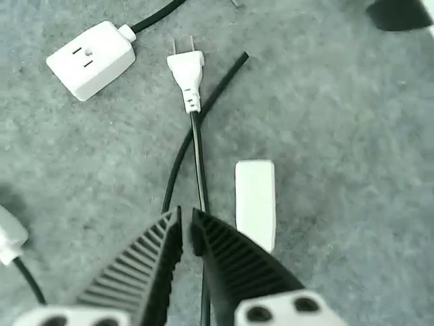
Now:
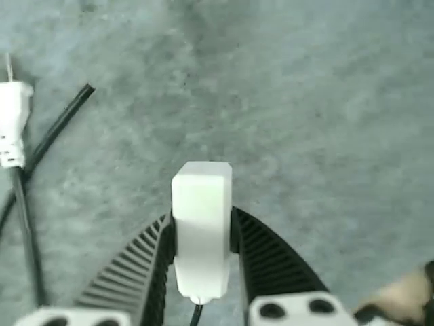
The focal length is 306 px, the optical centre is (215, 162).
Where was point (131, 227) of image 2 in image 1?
[277, 162]
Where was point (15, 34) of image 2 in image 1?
[193, 28]
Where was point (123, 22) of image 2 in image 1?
[266, 13]
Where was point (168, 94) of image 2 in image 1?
[301, 58]
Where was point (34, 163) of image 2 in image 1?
[204, 114]
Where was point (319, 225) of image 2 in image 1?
out of view
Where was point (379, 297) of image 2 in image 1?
out of view
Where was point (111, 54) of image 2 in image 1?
[258, 34]
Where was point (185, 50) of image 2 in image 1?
[312, 26]
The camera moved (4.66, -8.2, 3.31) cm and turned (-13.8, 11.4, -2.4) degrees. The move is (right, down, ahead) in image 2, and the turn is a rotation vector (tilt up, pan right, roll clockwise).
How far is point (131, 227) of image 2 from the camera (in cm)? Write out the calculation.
Match in image 1: (277, 162)
Lens distortion: small
With the camera's turn undone = (277, 162) rotated by (13.8, -11.4, 2.4) degrees = (217, 89)
Parallax in y = 89 - 227 = -138 px
Pixels from centre = 89 - 162 = -73 px
Depth = (focal length * move down - pixels from centre * move ahead) / parallax = (306 * (-8.2) - (-73) * 3.31) / (-138) = (-2509.2 - (-241.63)) / (-138) = -2267.57 / (-138) = 16.4 cm
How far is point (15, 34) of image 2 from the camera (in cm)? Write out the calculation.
Match in image 1: (193, 28)
Lens distortion: small
With the camera's turn undone = (193, 28) rotated by (13.8, -11.4, 2.4) degrees = (130, -82)
Parallax in y = -82 - 34 = -116 px
Pixels from centre = -82 - 162 = -244 px
Depth = (focal length * move down - pixels from centre * move ahead) / parallax = (306 * (-8.2) - (-244) * 3.31) / (-116) = (-2509.2 - (-807.64)) / (-116) = -1701.56 / (-116) = 14.7 cm
